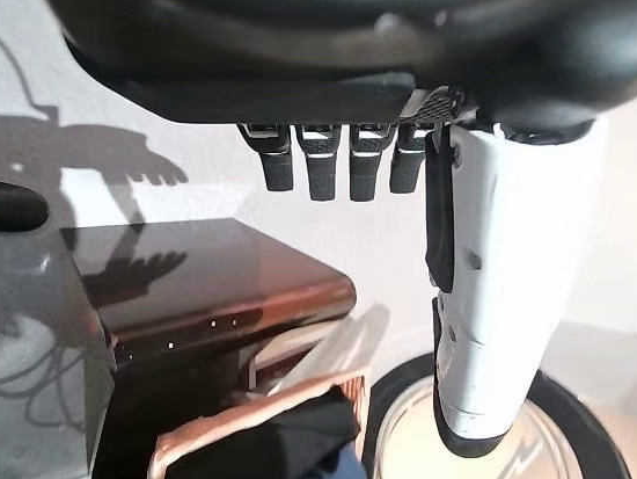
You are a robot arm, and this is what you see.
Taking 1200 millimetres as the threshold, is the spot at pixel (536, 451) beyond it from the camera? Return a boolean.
False

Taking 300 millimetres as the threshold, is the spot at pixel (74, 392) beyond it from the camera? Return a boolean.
True

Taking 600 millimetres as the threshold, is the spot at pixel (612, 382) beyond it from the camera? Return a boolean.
True

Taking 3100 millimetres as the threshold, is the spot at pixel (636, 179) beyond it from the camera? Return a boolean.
False

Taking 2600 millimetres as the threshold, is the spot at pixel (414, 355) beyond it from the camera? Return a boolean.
False

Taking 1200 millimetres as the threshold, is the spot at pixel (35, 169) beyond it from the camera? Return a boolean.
False

